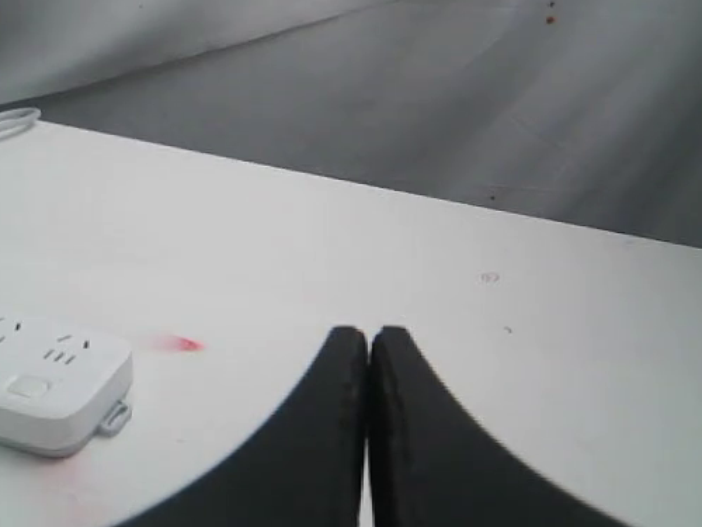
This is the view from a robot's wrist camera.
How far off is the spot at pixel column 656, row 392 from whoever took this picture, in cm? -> Looks like 47.5 cm.
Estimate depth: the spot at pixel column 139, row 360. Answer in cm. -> 43.1 cm or so.
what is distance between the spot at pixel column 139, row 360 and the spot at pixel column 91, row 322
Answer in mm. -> Estimated: 51 mm.
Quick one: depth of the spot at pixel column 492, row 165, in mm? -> Roughly 954 mm from the viewpoint.
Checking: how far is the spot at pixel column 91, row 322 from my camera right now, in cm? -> It's roughly 45.6 cm from the lens.
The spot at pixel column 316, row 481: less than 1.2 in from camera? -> no
